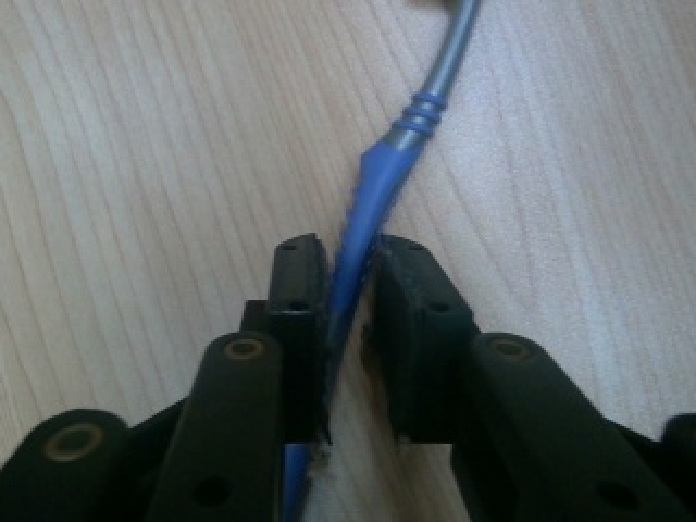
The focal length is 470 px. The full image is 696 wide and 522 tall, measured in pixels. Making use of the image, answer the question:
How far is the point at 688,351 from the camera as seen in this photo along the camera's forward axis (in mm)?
108

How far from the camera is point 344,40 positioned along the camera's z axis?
115mm

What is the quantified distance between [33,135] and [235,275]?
0.068 m

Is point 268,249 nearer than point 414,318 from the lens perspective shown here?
No

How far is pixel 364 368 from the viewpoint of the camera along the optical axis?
0.361 feet

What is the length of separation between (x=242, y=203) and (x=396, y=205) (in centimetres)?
3.8

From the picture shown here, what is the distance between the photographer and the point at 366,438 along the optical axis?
112mm

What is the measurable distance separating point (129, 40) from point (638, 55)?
122 millimetres

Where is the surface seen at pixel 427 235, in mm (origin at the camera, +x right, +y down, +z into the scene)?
(18, -6, 112)

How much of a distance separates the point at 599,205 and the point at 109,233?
118 mm

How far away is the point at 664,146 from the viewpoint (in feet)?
0.359

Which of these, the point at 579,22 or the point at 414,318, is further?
the point at 579,22

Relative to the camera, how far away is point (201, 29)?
11.7cm

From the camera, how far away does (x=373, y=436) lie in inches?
4.39

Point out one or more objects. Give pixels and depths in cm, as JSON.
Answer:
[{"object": "blue toothbrush", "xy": [366, 205], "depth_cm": 9.8}]

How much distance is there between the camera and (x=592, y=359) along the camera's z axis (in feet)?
0.358

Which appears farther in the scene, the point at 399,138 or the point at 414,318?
the point at 399,138

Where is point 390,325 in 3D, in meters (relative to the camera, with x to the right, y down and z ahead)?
(0.007, 0.012, 0.086)
